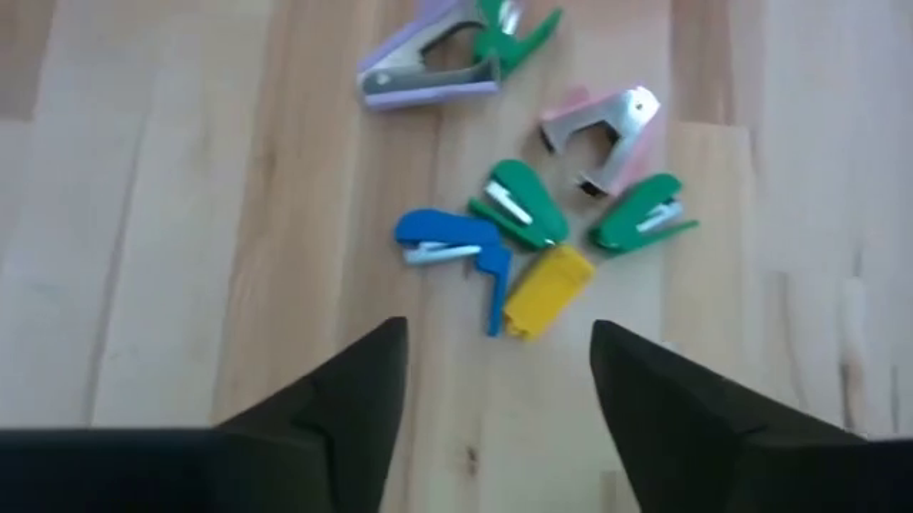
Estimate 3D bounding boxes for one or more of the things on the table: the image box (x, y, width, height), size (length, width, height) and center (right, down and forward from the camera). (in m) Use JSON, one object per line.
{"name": "yellow mini stapler", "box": [504, 245, 91, 96], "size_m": [0.037, 0.019, 0.022], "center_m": [0.032, 0.014, 0.178]}
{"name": "blue mini stapler", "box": [394, 209, 117, 127], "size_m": [0.054, 0.031, 0.015], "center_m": [0.003, 0.001, 0.181]}
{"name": "green mini stapler", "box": [468, 160, 101, 91], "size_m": [0.037, 0.026, 0.015], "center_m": [0.026, -0.018, 0.185]}
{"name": "pink staple remover", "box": [541, 87, 119, 110], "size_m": [0.052, 0.045, 0.021], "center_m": [0.060, -0.050, 0.187]}

